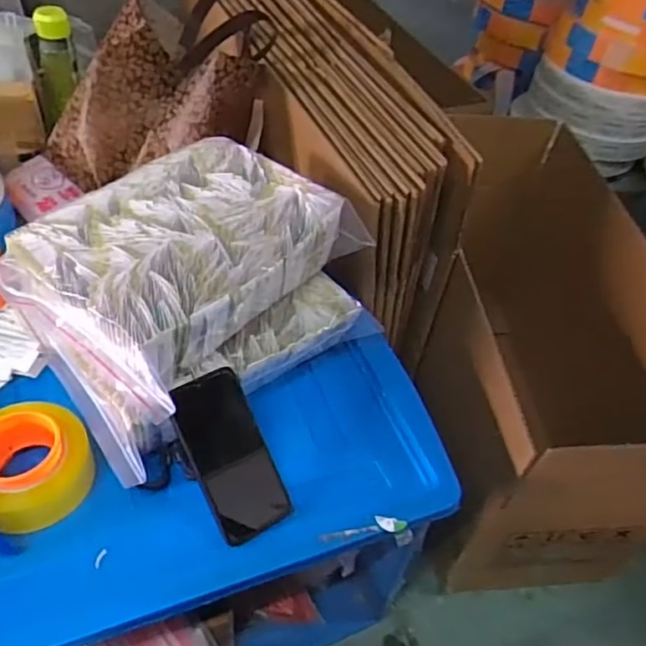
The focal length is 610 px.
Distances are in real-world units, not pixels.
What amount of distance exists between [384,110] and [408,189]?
0.233m

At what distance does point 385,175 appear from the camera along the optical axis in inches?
30.63

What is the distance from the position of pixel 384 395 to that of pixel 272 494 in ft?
0.636

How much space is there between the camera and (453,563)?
3.336 feet

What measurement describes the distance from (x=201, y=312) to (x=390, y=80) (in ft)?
2.175

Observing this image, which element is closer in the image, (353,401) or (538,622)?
(353,401)

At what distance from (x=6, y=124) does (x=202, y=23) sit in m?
0.375

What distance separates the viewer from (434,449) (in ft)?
2.268

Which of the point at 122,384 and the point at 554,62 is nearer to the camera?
the point at 122,384

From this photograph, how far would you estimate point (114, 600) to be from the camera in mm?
559

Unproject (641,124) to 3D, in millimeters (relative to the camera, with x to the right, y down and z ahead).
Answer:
(1004, -624, 1948)

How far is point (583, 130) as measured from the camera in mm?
2098

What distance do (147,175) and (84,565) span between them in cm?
42.4

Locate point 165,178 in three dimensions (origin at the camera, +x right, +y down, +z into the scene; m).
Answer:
(-0.181, -0.167, 0.705)

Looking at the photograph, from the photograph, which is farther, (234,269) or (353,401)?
(353,401)

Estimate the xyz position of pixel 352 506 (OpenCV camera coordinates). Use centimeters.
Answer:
(3.1, 19.5, 64.4)

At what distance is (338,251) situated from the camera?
745mm

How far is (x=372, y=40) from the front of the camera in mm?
1093

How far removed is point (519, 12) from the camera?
253.4 cm

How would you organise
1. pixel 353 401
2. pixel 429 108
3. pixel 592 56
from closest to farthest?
pixel 353 401, pixel 429 108, pixel 592 56

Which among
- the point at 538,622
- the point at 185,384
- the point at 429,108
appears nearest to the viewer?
the point at 185,384

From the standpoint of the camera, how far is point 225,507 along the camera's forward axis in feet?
1.977

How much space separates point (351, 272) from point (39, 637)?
21.31 inches
